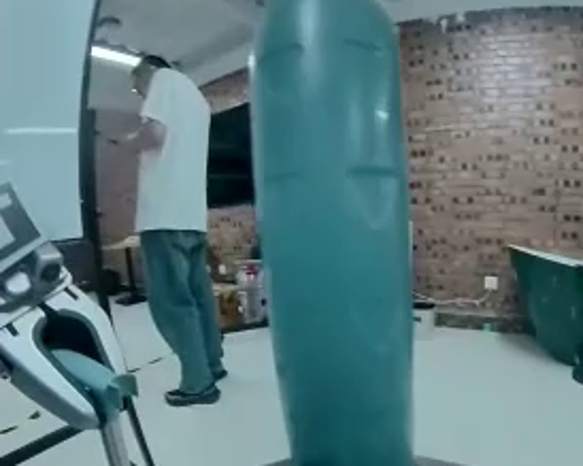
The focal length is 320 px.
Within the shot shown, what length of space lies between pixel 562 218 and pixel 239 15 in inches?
117.24

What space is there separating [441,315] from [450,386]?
0.898 metres

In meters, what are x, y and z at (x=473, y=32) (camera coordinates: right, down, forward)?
(1.190, -1.493, 1.930)

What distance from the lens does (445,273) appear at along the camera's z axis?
2.112m

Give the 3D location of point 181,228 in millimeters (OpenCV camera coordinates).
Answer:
(-471, -25, 1419)

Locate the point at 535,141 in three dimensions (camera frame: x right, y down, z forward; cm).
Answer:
(154.6, -67.8, 173.1)

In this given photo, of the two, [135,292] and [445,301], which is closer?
[445,301]

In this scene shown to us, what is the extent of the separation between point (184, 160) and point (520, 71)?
2.131 meters

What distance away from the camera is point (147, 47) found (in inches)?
131.98

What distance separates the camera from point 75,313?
24.9cm

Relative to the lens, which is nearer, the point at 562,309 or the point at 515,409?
the point at 515,409

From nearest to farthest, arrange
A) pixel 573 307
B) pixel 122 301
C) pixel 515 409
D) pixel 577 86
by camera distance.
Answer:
1. pixel 515 409
2. pixel 573 307
3. pixel 577 86
4. pixel 122 301

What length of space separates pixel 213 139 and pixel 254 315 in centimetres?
135.7

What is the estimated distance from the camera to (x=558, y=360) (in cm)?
132.3

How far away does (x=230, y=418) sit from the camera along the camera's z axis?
4.161 ft

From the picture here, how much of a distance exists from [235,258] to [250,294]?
0.781m

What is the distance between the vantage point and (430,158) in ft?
7.068

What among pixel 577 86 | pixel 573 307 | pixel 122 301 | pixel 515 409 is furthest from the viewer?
pixel 122 301

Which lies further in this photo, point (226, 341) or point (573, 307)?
point (226, 341)

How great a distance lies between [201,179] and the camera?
153.3cm

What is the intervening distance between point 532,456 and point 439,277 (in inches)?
59.74

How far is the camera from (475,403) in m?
1.113

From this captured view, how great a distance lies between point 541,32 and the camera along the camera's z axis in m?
1.653
